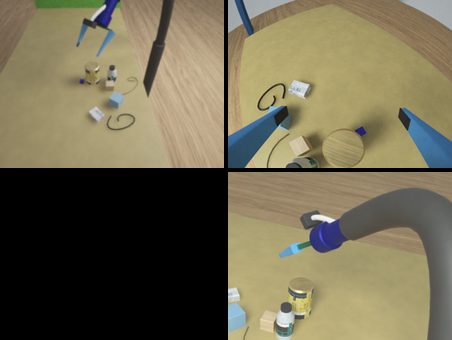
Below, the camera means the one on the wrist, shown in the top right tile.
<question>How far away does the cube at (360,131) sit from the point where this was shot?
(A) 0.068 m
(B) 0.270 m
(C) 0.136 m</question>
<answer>B</answer>
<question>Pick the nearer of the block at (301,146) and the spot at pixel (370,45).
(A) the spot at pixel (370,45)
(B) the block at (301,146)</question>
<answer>B</answer>
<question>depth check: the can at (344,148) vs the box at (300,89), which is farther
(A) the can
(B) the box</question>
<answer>B</answer>
